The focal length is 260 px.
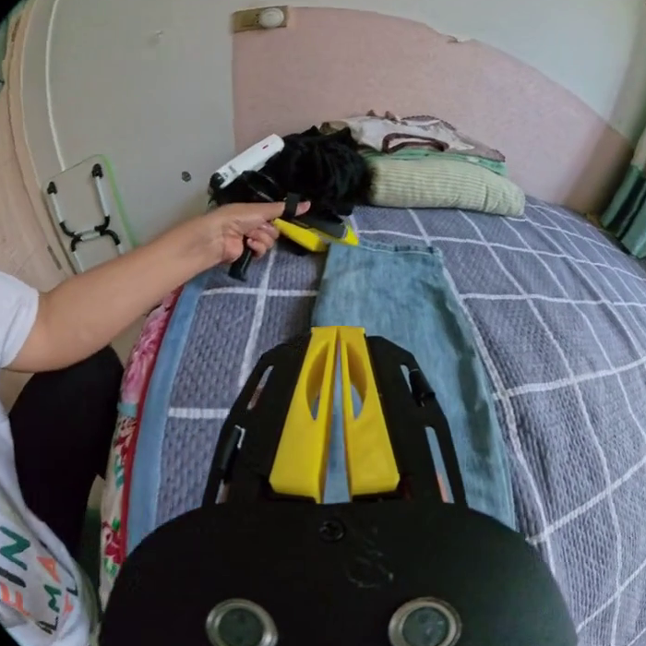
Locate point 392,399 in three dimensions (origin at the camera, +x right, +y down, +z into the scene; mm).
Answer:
(22, 25, 79)

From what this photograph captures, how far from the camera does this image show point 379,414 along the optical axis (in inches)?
2.93

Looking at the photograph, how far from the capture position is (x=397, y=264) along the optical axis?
1.277 ft

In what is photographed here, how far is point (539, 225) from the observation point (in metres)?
0.588

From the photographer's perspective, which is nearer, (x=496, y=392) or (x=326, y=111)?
(x=496, y=392)

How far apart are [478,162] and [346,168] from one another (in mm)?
364

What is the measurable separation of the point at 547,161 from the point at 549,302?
86.5 centimetres

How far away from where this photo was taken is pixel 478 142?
0.532 meters

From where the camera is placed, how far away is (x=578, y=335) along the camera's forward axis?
1.004 feet

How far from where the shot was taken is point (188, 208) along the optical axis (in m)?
0.892

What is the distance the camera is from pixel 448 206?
0.542 metres

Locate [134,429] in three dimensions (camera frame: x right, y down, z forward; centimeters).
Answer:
(-20.7, 11.1, 22.6)

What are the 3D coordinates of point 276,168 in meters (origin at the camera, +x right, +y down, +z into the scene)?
(-0.095, -0.295, 0.446)

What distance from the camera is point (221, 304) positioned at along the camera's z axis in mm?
326

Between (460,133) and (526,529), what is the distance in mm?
900

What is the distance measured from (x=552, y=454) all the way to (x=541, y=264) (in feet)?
1.446

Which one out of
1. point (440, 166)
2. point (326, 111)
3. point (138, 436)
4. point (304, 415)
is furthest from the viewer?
point (326, 111)

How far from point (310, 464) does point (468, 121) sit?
1052 millimetres

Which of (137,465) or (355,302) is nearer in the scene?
(137,465)

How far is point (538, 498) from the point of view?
0.168 metres

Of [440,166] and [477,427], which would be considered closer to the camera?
[477,427]

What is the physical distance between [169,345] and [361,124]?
24.43 inches

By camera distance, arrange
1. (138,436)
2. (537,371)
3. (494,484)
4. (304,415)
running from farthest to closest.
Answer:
(537,371), (138,436), (494,484), (304,415)
